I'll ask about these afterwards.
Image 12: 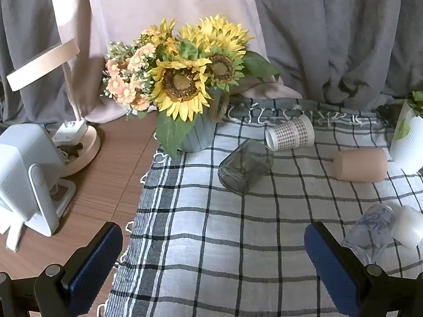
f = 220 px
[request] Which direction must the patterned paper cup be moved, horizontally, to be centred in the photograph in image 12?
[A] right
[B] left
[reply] [B]
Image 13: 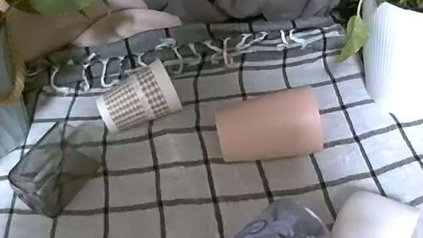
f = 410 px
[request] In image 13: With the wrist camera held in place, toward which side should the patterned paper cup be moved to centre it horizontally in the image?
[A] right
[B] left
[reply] [A]
